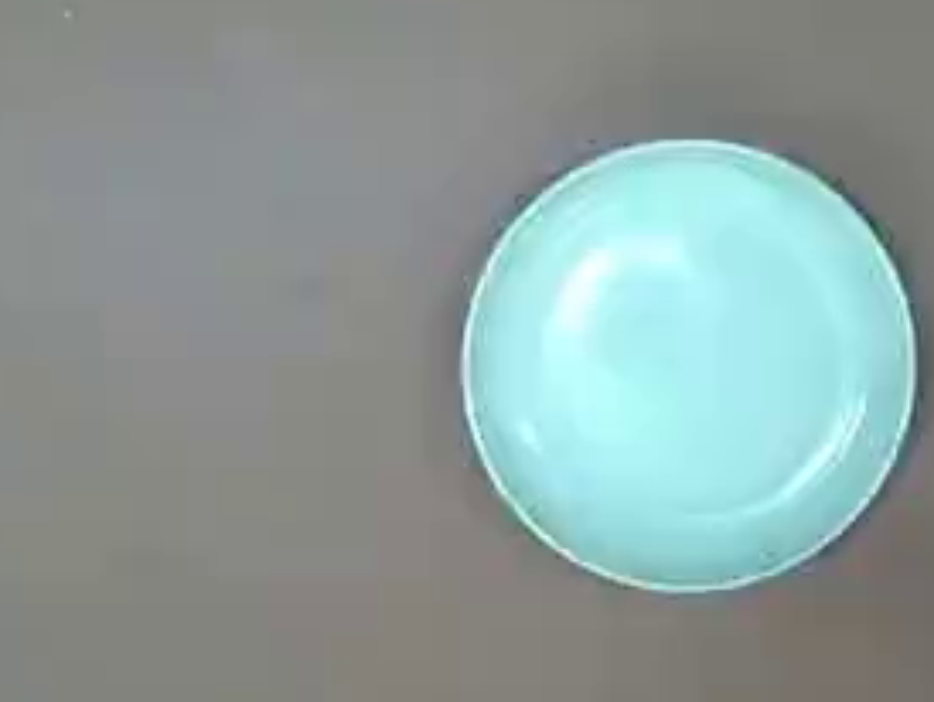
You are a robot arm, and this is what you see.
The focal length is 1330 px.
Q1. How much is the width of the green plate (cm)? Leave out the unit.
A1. 19.8

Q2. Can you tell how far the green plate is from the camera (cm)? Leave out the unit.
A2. 59.4

